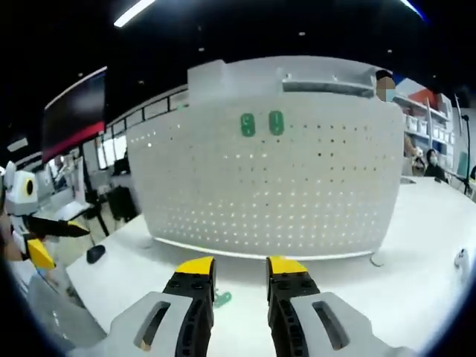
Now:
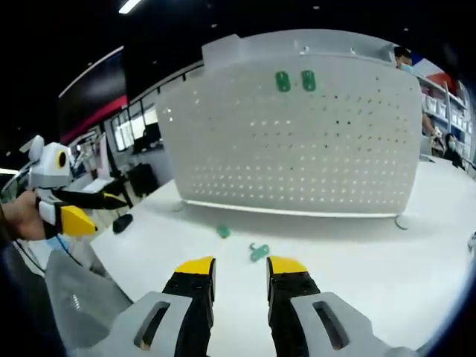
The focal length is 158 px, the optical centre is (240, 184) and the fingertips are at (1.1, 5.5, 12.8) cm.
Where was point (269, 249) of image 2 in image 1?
[232, 296]
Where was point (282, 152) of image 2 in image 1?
[254, 189]
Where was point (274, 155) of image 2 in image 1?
[246, 192]
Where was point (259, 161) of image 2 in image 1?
[231, 198]
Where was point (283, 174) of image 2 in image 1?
[257, 211]
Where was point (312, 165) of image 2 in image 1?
[286, 201]
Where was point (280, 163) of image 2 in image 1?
[253, 200]
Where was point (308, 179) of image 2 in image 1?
[282, 215]
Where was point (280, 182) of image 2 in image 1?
[254, 219]
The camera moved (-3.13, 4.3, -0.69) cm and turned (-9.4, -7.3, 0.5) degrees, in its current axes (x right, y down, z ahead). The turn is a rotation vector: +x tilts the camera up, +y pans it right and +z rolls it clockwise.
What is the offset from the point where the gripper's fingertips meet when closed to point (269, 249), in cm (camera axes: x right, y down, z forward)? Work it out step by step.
In image 1: (232, 296)
Lens distortion: too large to triangulate
Depth ≈ 30.3 cm
Right of the camera ≈ 6.0 cm
Down from the camera ≈ 13.5 cm
From the fingertips = (right, down, depth) - fingertips = (6.0, 13.5, 30.3) - (1.1, 5.5, 12.8) = (4.9, 8.0, 17.5) cm
Would the fingertips close on that exact spot? no
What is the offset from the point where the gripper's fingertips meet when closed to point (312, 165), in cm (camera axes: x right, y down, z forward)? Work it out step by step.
In image 1: (286, 201)
Lens distortion: too large to triangulate
Depth ≈ 31.6 cm
Right of the camera ≈ 15.4 cm
Down from the camera ≈ -4.0 cm
From the fingertips = (right, down, depth) - fingertips = (15.4, -4.0, 31.6) - (1.1, 5.5, 12.8) = (14.3, -9.5, 18.8) cm
Would the fingertips close on that exact spot? no
